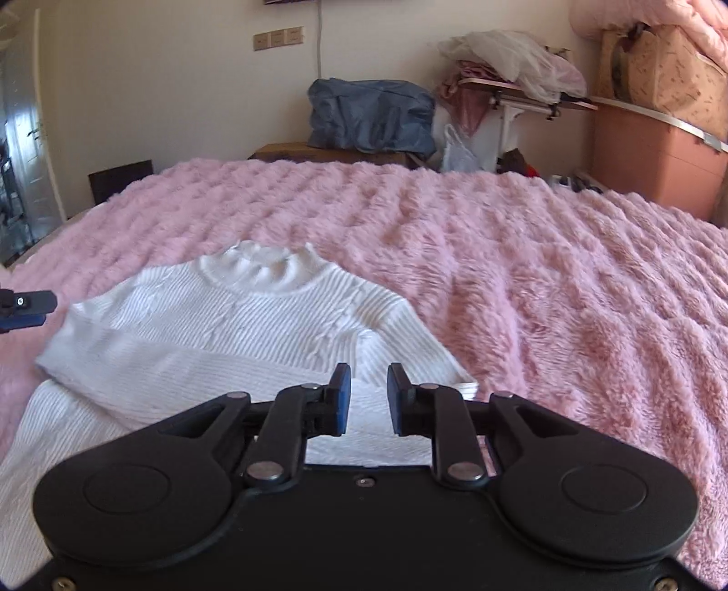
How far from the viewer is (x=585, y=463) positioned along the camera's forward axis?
0.165ft

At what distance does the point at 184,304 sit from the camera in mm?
316

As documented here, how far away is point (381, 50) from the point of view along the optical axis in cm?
121.6

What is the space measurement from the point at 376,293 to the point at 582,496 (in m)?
0.27

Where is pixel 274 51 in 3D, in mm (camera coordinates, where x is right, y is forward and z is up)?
(-443, 1283, 1177)

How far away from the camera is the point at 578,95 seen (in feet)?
2.87

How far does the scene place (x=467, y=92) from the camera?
121.2 centimetres

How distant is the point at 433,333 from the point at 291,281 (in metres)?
0.15

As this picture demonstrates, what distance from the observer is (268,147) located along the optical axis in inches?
57.39

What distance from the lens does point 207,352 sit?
247 mm

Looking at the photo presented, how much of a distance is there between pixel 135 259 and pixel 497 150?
4.432 ft

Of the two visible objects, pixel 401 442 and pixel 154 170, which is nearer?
pixel 401 442

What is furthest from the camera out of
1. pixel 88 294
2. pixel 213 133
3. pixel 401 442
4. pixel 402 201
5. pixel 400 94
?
pixel 213 133

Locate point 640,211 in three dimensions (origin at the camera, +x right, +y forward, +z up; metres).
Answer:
(0.573, 0.518, 0.174)

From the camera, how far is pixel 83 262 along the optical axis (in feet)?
1.25

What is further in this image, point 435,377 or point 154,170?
point 154,170

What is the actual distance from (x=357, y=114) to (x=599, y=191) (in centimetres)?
96.4

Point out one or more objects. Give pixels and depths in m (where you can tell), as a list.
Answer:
- pink storage box (655, 154)
- white ribbed knit sweater (227, 328): 0.281 m
- fluffy pink blanket (546, 272): 0.339 m
- blue bag (368, 118): 1.215 m
